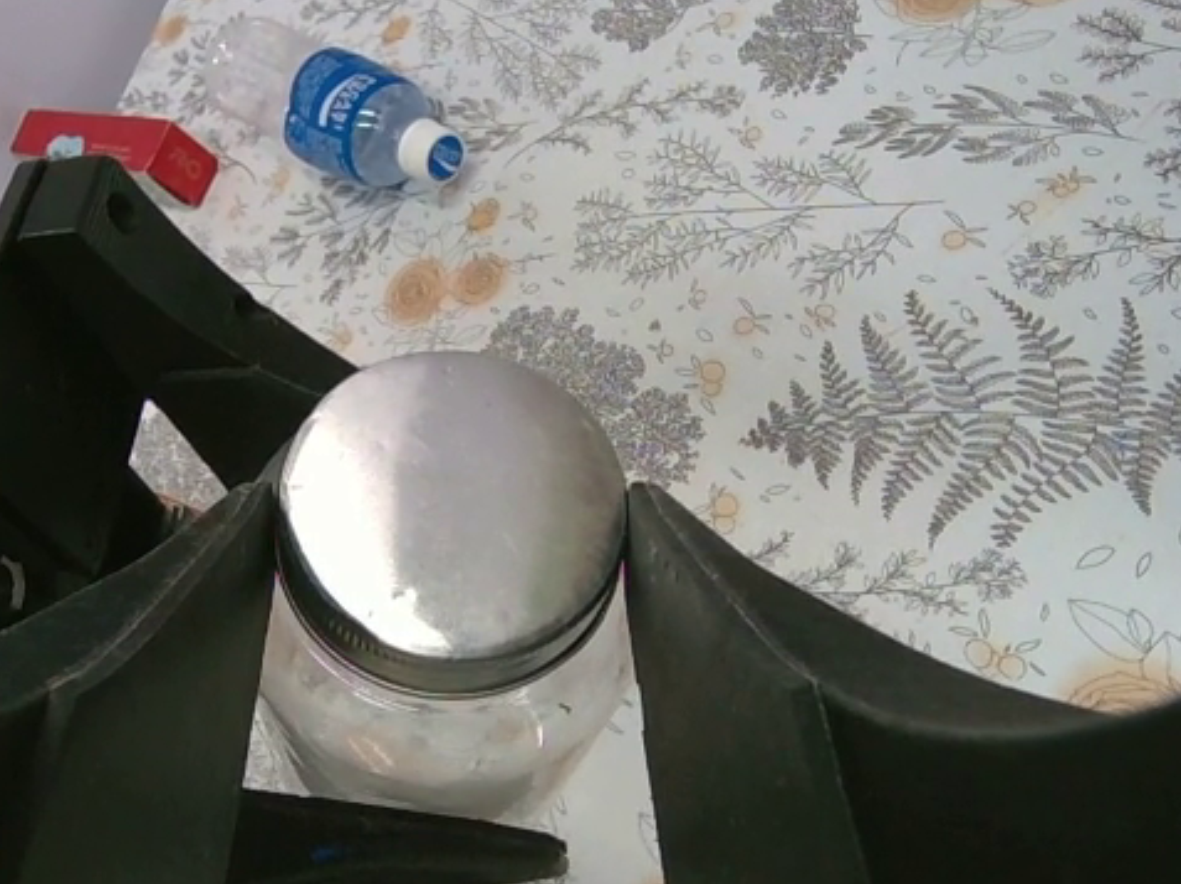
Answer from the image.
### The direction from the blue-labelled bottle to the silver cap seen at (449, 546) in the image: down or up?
down

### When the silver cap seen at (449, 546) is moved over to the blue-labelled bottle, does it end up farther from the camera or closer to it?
farther

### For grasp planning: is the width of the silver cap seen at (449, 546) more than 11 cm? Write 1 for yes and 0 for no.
0

